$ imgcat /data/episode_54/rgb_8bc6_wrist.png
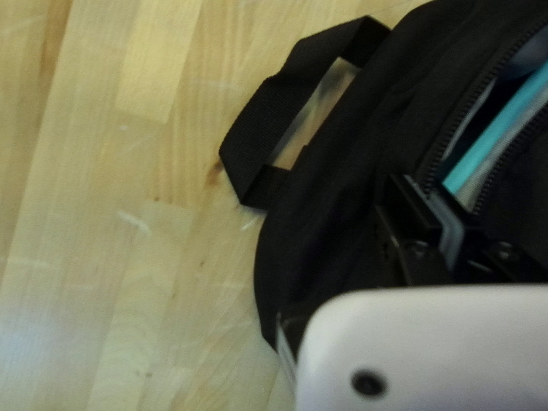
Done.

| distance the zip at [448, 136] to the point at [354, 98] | 8.0 cm |
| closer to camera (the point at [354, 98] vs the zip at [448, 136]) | the zip at [448, 136] |
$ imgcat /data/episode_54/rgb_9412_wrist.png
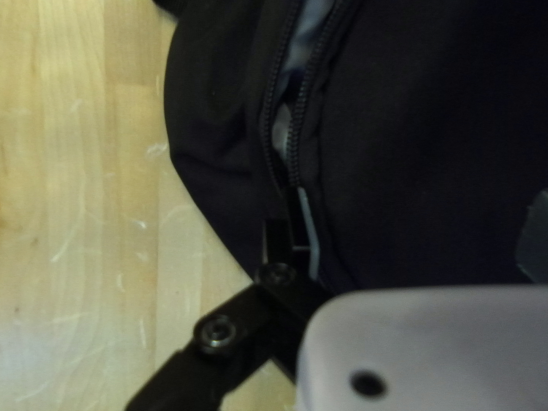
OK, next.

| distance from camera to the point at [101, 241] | 21.6 cm |
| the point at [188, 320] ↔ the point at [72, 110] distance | 14.2 cm |
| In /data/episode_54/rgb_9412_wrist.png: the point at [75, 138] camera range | 19.8 cm |
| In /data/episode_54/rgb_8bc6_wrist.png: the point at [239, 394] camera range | 26.0 cm |
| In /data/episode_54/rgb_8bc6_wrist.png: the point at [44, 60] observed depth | 18.1 cm |
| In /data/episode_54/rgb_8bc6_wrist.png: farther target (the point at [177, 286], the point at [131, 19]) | the point at [177, 286] |
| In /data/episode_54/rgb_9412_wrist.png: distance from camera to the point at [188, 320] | 25.4 cm |
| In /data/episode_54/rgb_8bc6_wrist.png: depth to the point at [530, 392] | 6.5 cm |
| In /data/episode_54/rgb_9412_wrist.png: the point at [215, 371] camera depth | 9.0 cm |
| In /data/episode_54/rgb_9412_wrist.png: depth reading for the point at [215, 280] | 25.7 cm |
